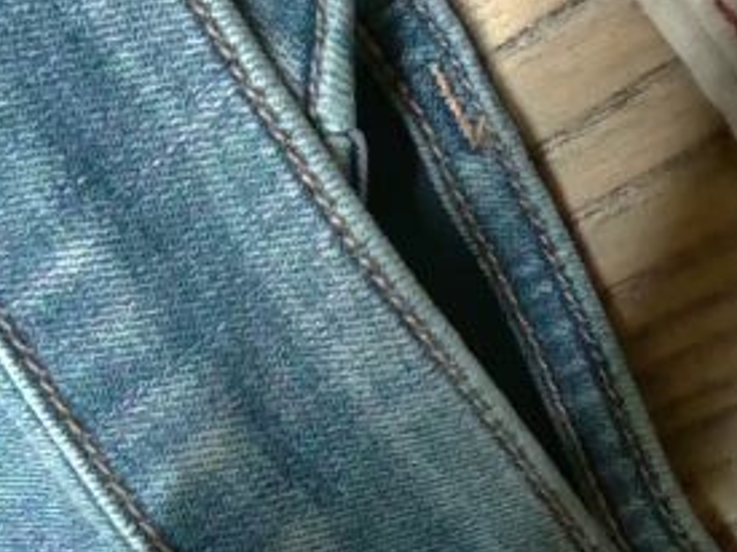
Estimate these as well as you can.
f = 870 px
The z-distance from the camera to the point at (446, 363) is 8.8 cm.
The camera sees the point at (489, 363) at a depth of 9.5 cm.
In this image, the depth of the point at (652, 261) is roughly 10.1 cm.
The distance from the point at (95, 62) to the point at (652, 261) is 6.5 cm.
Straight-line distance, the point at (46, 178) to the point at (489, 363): 5.0 cm.
